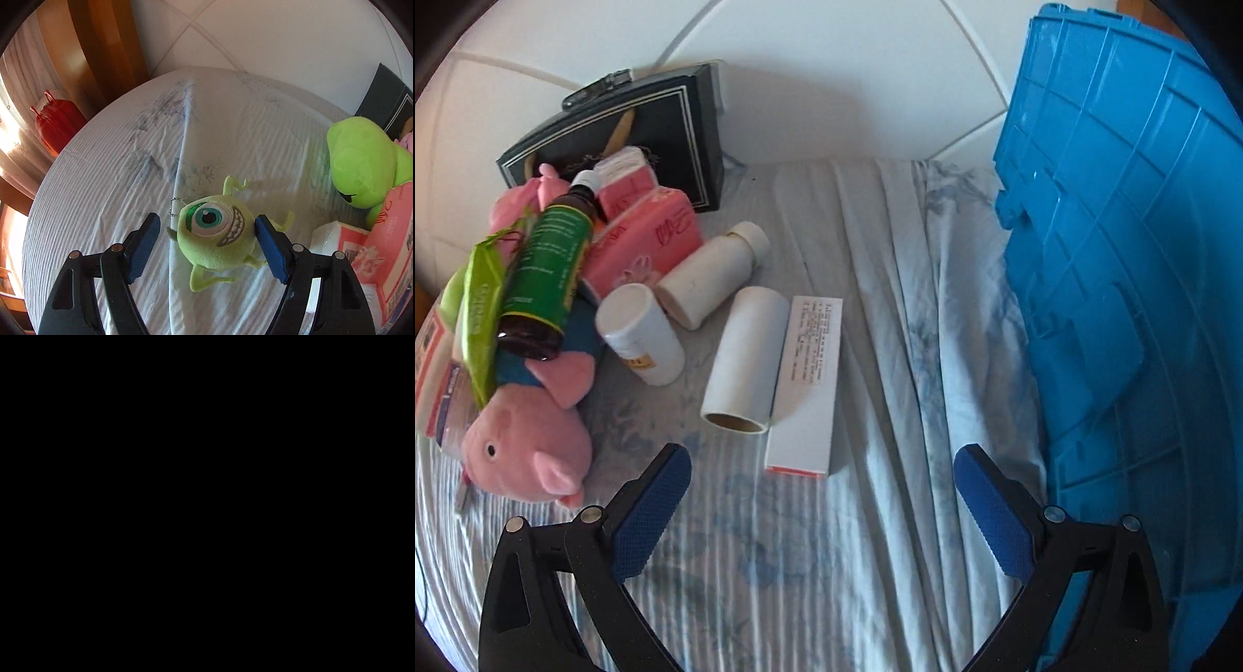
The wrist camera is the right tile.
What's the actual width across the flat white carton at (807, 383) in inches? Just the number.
1.6
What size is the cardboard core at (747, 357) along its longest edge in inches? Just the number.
4.2
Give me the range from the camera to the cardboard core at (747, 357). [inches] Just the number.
8.3
